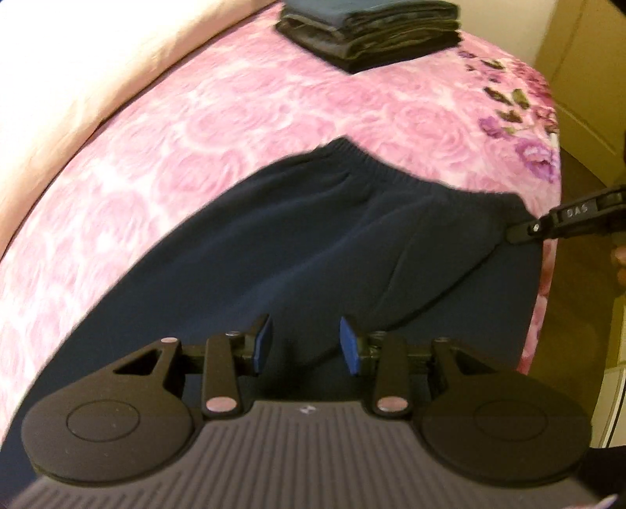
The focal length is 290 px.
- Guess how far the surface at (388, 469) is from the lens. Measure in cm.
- Around 4.1 cm
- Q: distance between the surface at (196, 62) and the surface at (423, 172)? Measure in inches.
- Around 20.4 in
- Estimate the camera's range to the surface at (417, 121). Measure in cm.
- Around 37.2 cm
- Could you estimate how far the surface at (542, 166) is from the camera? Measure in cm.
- Around 32.9 cm
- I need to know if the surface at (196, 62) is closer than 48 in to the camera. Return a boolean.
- True
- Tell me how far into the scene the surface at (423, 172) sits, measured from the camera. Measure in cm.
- Around 33.3 cm
